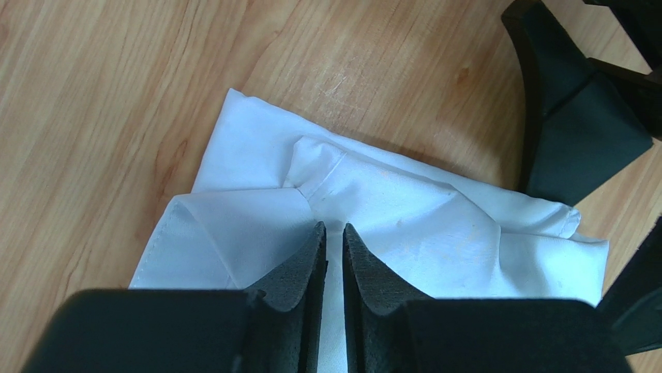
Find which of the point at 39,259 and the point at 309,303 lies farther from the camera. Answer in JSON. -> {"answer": "point at 39,259"}
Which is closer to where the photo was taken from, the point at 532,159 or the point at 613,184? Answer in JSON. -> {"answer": "point at 532,159"}
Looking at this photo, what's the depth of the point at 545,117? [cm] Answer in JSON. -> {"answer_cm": 15.6}
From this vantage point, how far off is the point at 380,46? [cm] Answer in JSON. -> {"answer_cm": 16.0}
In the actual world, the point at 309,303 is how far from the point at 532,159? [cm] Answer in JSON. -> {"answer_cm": 15.0}
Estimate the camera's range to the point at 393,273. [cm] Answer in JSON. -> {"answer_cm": 9.2}
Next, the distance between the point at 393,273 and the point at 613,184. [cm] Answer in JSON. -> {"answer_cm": 19.7}
